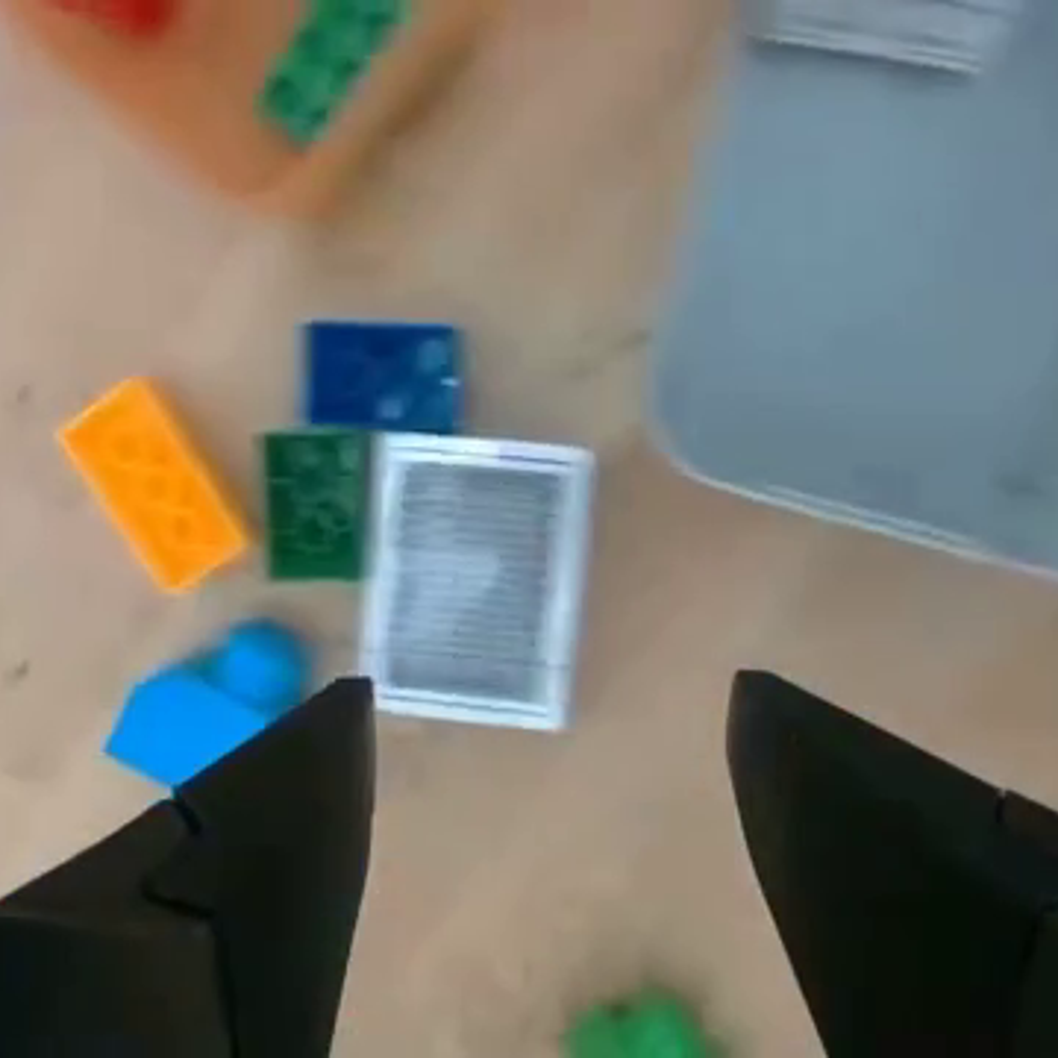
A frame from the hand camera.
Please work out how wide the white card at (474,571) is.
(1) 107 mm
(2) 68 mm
2

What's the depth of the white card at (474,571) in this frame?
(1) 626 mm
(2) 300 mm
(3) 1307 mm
2

